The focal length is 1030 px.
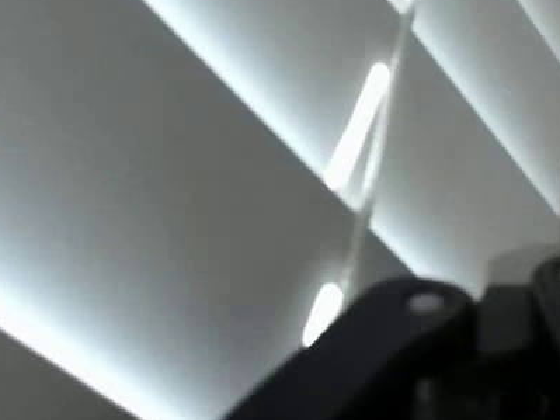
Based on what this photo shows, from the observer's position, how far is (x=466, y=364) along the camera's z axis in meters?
0.12

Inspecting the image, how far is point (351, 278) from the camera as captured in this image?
18.9 cm

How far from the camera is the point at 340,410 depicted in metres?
0.10

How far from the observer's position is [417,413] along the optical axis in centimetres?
11.5

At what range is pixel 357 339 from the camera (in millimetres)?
115

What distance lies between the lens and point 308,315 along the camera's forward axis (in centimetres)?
17.6

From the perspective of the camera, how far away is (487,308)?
0.414 feet
